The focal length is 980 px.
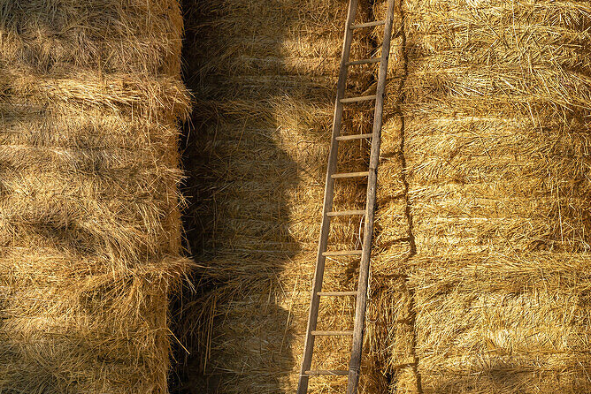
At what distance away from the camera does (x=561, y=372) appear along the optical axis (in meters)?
6.11

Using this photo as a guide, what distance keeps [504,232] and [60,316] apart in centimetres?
281

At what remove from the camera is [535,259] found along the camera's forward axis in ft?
20.4

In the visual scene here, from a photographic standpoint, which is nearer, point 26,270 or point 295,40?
point 26,270

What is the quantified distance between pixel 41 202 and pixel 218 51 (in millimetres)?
1790

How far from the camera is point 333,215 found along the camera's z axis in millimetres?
6386

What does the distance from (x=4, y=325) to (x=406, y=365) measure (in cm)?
253

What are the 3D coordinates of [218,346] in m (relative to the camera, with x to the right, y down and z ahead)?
(-0.50, 0.99, 6.42)

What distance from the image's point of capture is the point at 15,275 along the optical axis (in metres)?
5.53

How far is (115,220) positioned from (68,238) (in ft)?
0.96

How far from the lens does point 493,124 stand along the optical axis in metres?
6.35

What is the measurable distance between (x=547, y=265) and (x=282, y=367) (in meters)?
1.79

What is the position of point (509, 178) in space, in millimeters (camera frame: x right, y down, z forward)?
(1357, -121, 6315)

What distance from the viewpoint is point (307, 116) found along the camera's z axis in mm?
6649

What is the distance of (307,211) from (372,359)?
42.0 inches

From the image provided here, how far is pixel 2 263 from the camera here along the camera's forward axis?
554cm

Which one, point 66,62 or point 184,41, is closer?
point 66,62

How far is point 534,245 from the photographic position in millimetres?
6302

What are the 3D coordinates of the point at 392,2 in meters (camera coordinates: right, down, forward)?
(0.66, -1.33, 6.69)

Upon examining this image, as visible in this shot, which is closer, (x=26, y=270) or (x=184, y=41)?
(x=26, y=270)

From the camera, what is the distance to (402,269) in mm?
6338
